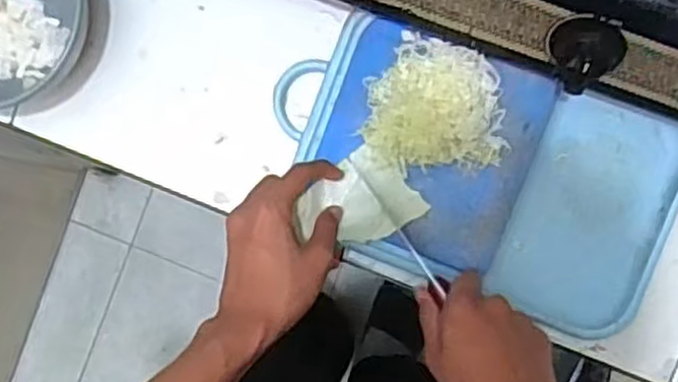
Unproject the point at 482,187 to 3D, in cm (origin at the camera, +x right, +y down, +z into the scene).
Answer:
(11.5, -0.2, 60.1)

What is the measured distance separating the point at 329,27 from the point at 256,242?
209mm

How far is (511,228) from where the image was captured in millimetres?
612

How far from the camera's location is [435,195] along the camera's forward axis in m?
0.607

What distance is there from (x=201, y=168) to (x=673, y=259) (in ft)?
1.344

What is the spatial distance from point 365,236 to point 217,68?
0.190 metres

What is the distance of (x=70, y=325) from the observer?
146.9 cm

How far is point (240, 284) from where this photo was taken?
20.99 inches

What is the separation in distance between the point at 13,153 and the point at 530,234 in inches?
32.51

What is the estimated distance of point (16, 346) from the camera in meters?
1.426

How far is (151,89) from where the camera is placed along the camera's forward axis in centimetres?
66.1

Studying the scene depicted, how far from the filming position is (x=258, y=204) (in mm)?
554

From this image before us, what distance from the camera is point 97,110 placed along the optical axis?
26.11 inches

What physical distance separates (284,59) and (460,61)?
0.151 m

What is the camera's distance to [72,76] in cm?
65.8

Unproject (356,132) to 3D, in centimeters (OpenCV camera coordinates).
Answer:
(1.5, -4.5, 61.6)

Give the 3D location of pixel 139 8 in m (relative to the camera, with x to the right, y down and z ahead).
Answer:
(-0.164, -0.147, 0.662)

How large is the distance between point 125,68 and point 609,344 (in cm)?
47.2
